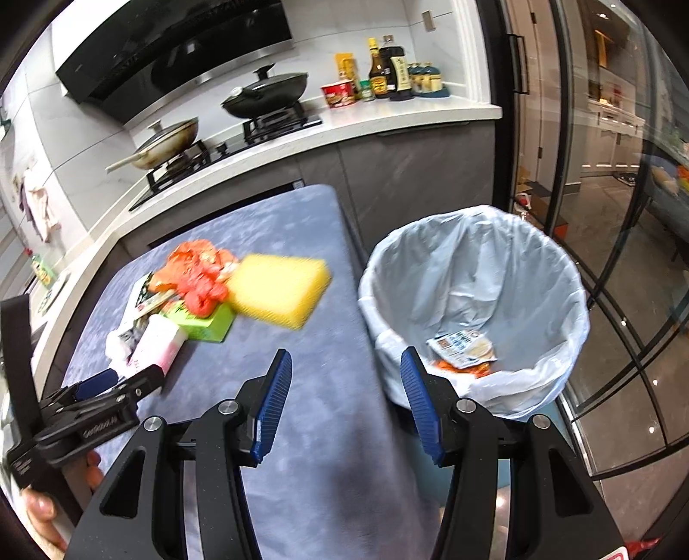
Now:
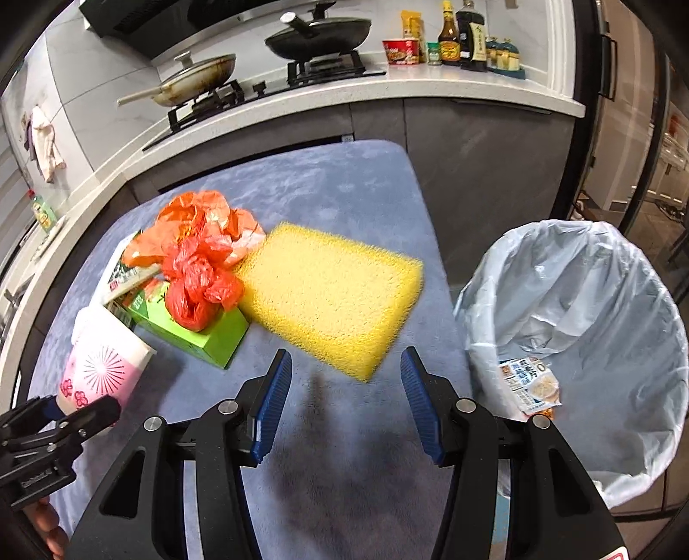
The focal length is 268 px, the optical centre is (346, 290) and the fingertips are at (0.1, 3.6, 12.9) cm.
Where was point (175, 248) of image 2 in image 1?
[185, 276]
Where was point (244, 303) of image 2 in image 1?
[230, 301]
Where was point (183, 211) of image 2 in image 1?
[184, 254]
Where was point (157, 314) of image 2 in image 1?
[177, 318]
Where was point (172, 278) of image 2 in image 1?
[186, 293]
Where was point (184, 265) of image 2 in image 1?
[195, 281]
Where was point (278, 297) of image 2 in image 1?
[249, 293]
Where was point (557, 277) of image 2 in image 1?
[450, 257]
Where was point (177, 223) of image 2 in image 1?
[181, 262]
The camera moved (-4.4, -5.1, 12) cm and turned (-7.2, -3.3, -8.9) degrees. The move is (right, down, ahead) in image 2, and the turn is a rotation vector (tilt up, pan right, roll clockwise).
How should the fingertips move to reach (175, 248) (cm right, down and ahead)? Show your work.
In image 1: (185, 276)
Lens distortion: too large to triangulate
Depth: about 18.2 cm
Right of the camera: about -13.7 cm
Down from the camera: about -3.4 cm
Offset = (right, down, depth) - fingertips = (-13.7, -3.4, 18.2) - (0.1, 3.6, 12.9) = (-13.8, -7.0, 5.3) cm
Between the fingers? no
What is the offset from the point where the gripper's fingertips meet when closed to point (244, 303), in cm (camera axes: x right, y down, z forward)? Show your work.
In image 1: (230, 301)
Lens distortion: small
Without the rotation = (230, 301) rotated by (7.2, 3.3, 8.9) degrees = (249, 251)
Disparity in y = 251 - 303 = -52 px
Pixels from centre = 251 - 290 = -39 px
Depth = (focal length * move down - pixels from centre * move ahead) / disparity = (268 * (-5.1) - (-39) * 12) / (-52) = (-1366.8 - (-468)) / (-52) = -898.8 / (-52) = 17.3 cm
Right of the camera: about -6.9 cm
Down from the camera: about 0.9 cm
Offset = (right, down, depth) - fingertips = (-6.9, 0.9, 17.3) - (0.1, 3.6, 12.9) = (-7.0, -2.7, 4.4) cm
Between the fingers? no
